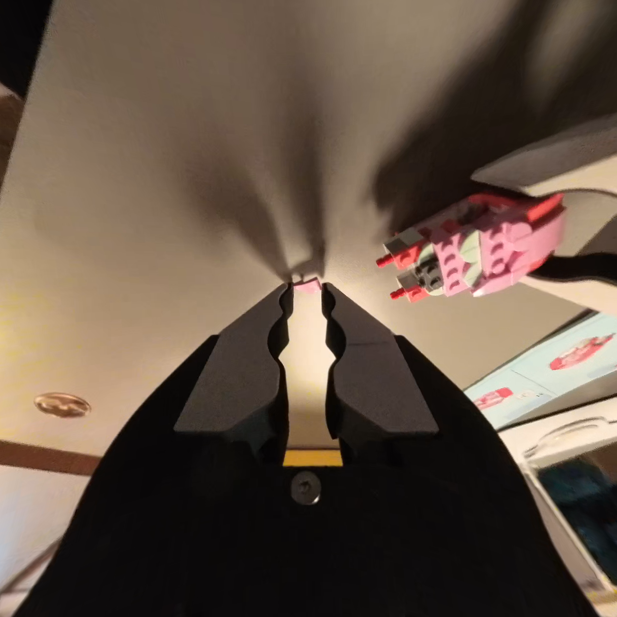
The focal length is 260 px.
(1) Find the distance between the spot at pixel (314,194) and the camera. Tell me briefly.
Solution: It's about 12.6 cm away.
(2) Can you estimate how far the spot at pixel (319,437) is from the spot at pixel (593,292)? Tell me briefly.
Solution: I'd say 26.1 cm.
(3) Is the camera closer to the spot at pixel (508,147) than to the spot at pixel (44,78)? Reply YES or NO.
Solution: NO
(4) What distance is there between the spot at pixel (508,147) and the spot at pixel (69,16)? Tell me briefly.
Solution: That's roughly 17.7 cm.
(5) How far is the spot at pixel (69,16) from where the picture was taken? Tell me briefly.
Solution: The camera is 8.3 cm from the spot at pixel (69,16).
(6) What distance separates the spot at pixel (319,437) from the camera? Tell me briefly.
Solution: About 29.1 cm.
